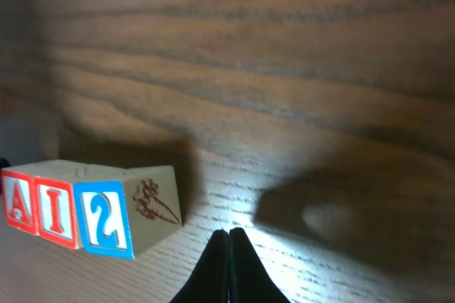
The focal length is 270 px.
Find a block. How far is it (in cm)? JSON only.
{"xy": [127, 204], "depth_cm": 9.8}
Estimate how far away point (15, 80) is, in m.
0.177
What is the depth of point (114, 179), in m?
0.100
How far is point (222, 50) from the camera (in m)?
0.105
